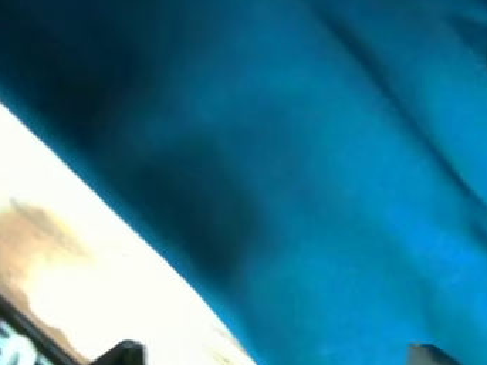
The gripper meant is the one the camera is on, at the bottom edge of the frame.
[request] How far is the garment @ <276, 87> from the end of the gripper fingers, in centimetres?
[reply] 18.8 centimetres
